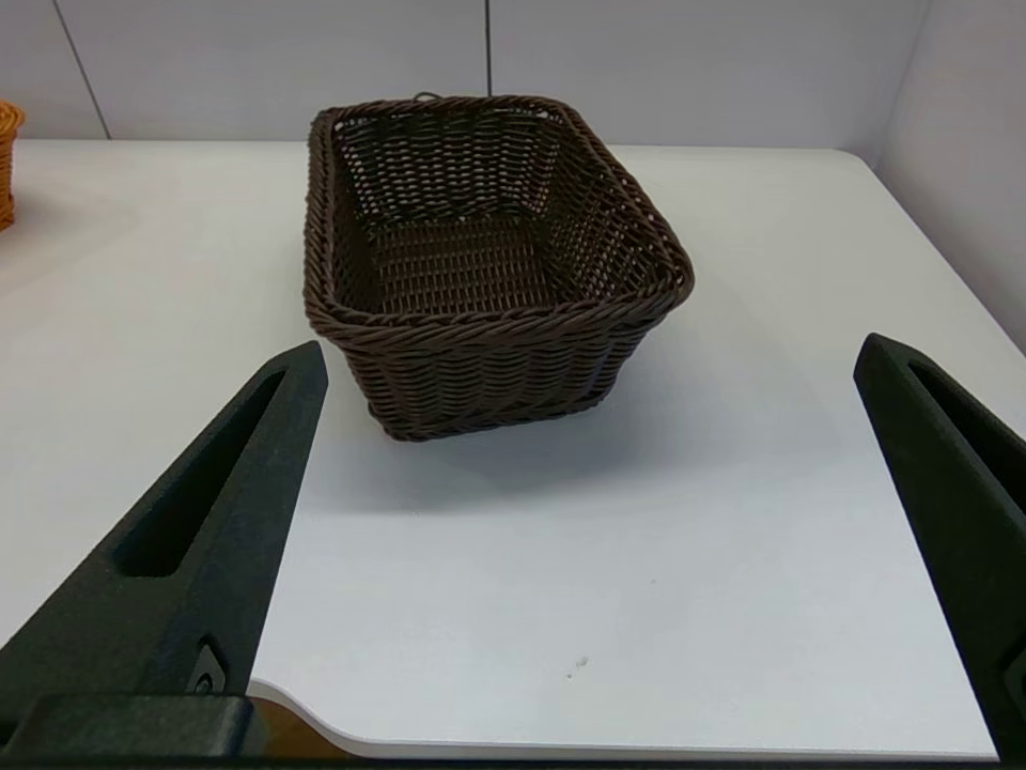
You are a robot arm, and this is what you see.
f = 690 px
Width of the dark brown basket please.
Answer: 20.0 cm.
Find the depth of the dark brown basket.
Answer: 53.7 cm.
